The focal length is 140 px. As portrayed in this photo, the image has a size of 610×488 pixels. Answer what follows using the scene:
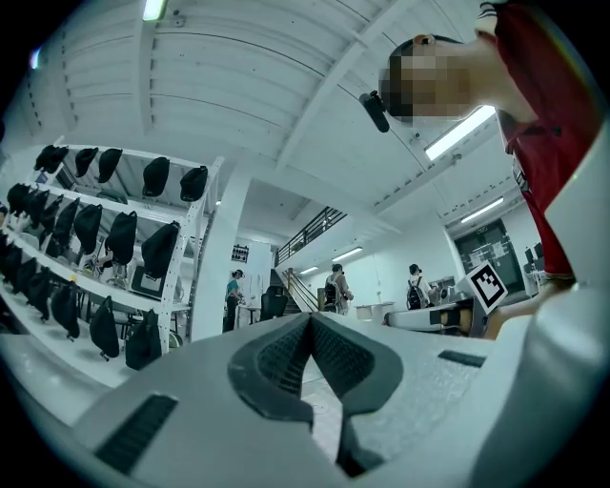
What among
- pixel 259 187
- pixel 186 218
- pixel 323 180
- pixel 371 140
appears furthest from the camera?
pixel 259 187

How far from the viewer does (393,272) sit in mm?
3154

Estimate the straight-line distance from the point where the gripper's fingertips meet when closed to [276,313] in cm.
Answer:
235.3

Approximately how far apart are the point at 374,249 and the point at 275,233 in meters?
4.03

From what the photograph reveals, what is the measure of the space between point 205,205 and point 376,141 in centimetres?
206.7

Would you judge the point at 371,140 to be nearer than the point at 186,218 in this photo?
No

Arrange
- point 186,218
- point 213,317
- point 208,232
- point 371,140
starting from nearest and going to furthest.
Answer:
point 186,218 → point 213,317 → point 208,232 → point 371,140

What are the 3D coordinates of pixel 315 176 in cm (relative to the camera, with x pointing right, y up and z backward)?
(13.4, 102.4, -207.3)

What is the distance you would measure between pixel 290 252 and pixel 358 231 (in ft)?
8.43

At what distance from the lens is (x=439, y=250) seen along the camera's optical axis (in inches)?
93.13

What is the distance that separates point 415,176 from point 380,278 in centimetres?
247.7

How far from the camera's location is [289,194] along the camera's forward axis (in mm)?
4168

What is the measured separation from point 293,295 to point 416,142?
4579 millimetres

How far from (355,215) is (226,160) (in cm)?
224.0

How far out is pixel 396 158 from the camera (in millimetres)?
1690

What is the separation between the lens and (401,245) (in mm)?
3114

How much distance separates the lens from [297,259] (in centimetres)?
485.4

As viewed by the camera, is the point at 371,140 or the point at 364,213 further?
the point at 364,213

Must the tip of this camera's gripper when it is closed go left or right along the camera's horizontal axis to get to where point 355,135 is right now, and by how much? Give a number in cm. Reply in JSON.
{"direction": "right", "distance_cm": 58.9}

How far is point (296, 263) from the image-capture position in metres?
5.09

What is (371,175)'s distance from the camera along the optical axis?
2016 millimetres

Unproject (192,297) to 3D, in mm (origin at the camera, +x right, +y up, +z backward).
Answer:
(-862, -408, -888)

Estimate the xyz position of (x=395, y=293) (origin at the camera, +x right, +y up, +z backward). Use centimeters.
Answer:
(207.9, -115.2, -297.4)

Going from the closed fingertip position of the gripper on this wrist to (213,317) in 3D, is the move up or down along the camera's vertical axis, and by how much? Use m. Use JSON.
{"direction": "down", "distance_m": 0.511}

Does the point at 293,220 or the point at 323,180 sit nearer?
the point at 323,180

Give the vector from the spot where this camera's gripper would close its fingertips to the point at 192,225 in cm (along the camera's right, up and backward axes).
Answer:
(-59.4, 14.9, -51.6)

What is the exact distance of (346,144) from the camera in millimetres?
1590
